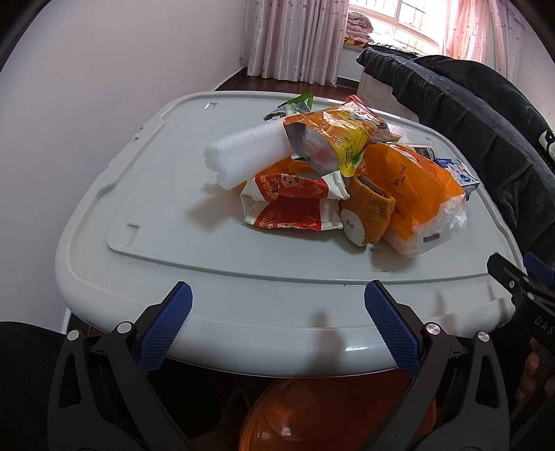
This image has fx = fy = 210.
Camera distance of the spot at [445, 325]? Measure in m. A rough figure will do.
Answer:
That's 0.12 meters.
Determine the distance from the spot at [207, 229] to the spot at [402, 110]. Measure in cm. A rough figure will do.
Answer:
Close to 89 centimeters.
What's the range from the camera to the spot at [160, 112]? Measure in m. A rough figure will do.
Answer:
0.31 meters from the camera.
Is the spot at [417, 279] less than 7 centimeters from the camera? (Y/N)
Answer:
N
